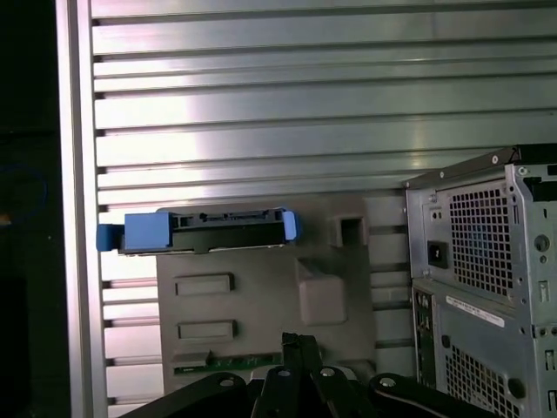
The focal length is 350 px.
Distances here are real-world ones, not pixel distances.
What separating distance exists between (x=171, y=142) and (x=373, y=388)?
0.322m

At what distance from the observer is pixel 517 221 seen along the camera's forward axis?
0.199 meters

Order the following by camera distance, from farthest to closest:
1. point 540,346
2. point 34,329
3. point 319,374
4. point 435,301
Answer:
point 34,329 → point 435,301 → point 540,346 → point 319,374

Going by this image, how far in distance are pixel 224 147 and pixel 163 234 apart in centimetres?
18.2

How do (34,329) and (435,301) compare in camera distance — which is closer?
(435,301)

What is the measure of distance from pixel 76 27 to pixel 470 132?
441mm

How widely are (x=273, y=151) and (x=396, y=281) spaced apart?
0.189 meters

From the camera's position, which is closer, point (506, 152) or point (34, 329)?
point (506, 152)

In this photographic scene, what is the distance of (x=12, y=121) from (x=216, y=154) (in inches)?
46.37

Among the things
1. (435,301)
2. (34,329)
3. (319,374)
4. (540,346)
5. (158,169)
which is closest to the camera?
(319,374)

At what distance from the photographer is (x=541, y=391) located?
0.188 meters

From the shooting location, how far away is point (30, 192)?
1147 mm

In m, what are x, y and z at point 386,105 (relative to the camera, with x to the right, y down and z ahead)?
(0.116, -0.116, 0.369)

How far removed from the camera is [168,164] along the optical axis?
1.186 ft

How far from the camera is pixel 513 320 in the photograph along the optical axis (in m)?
0.203

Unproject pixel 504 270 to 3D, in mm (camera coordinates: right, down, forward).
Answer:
(152, 38, 230)

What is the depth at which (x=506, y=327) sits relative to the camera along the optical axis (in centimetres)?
21.0

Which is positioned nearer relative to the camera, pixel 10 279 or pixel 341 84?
pixel 341 84

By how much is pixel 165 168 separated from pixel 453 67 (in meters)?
0.330

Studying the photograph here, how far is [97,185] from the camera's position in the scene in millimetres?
359

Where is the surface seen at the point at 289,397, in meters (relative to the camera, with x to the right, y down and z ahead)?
(0.003, 0.049, 0.092)

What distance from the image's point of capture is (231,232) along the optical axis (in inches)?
8.07

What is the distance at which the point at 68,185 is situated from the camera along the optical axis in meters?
0.356
